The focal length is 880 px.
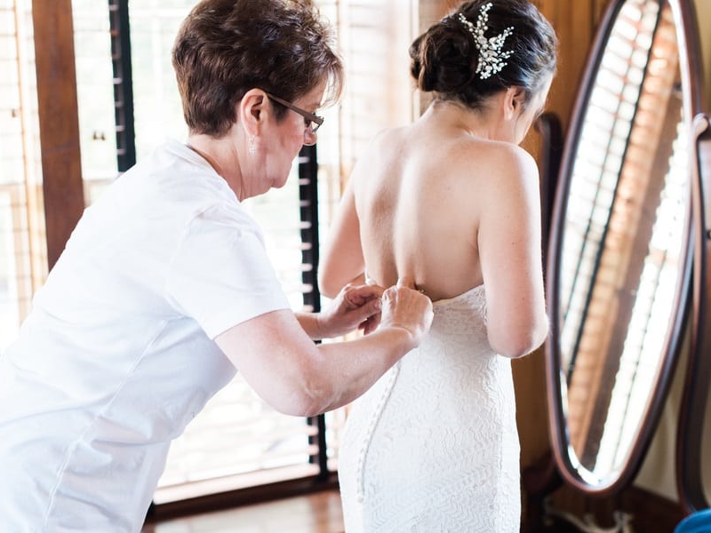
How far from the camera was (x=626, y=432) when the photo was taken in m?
2.38

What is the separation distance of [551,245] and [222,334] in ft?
5.57

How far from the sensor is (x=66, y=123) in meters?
2.21

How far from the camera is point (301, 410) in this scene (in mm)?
1051

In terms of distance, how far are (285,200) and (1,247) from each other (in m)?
0.85

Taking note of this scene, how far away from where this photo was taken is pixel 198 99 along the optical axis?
1.18 m

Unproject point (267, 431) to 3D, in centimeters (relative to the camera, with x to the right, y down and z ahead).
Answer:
(-28, 52, 277)

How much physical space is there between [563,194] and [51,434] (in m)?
1.78

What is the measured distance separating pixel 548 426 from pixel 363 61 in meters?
1.30

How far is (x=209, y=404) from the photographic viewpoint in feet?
8.77

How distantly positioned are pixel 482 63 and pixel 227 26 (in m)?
0.46

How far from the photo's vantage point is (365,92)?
2762 millimetres

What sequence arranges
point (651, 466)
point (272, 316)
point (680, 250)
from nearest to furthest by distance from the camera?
point (272, 316)
point (680, 250)
point (651, 466)

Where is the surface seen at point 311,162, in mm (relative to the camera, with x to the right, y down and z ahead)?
(-137, -325, 2751)

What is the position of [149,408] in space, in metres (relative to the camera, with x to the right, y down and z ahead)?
(-0.27, 0.19, 1.15)

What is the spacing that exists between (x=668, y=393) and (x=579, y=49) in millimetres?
1051

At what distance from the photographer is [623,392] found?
241 cm

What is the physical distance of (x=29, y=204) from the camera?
241cm

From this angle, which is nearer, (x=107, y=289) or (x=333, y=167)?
(x=107, y=289)

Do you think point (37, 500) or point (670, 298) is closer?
point (37, 500)

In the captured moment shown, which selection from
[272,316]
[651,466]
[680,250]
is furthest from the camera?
[651,466]

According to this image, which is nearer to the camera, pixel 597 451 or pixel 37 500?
pixel 37 500

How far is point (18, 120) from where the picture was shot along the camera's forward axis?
238cm
